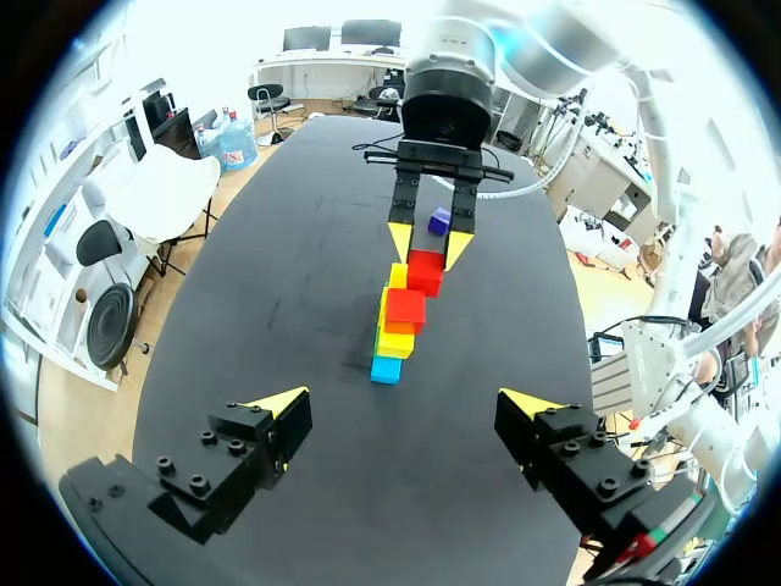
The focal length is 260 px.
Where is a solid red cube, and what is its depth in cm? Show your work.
Position in the image: (405, 305)
Endpoints: (404, 332), (406, 289)
Apparent size = sqrt((406 - 404)^2 + (332 - 289)^2) = 43 px
Physical size: about 3.6 cm
Depth = focal length * physical size / apparent size = 260 * 3.6 / 43 = 21.8 cm
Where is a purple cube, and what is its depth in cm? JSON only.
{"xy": [441, 219], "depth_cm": 39.3}
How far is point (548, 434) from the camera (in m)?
0.058
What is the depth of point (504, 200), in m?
0.509
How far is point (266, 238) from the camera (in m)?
0.361
